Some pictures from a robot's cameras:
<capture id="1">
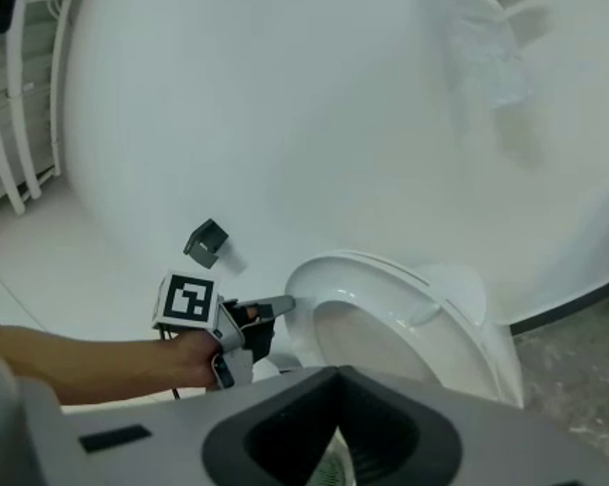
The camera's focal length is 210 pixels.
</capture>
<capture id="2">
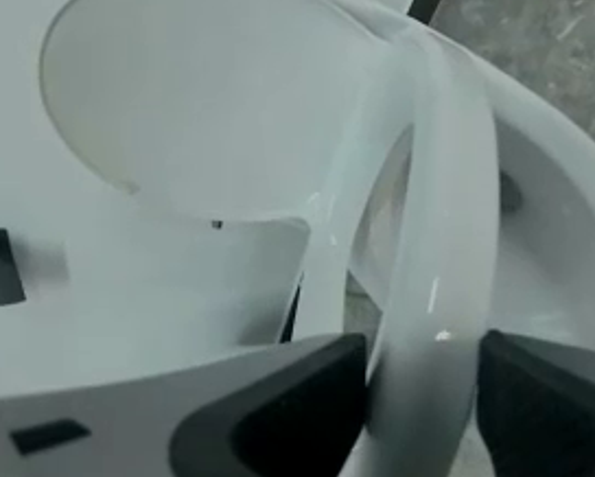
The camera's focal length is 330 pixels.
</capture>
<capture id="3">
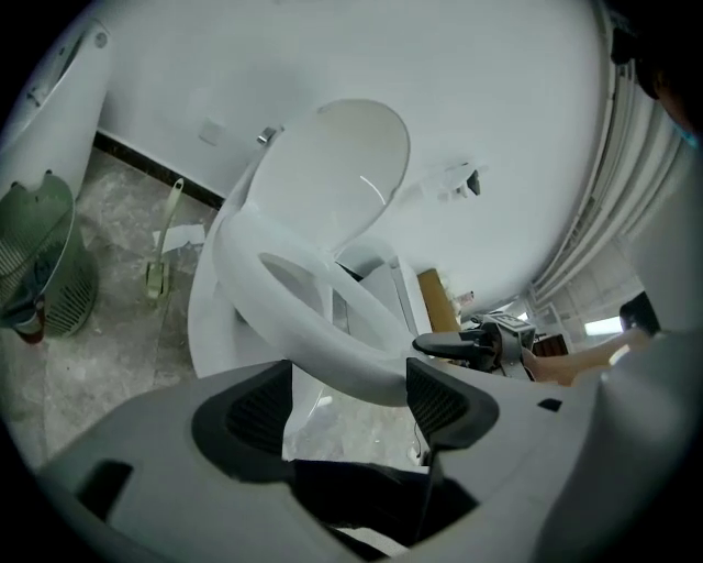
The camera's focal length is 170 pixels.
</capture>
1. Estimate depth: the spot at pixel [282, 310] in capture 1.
31.2 cm
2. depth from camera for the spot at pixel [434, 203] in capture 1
48.4 cm
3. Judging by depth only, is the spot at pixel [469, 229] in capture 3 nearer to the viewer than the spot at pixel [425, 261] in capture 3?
Yes
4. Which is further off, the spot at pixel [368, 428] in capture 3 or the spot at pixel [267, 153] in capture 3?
The spot at pixel [368, 428] in capture 3
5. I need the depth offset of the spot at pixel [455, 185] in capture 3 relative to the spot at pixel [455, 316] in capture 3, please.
-63.0 cm
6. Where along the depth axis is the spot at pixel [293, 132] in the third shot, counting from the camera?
27.3 cm
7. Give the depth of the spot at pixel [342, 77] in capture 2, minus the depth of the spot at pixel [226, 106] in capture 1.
-13.3 cm
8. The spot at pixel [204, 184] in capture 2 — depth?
50.9 cm
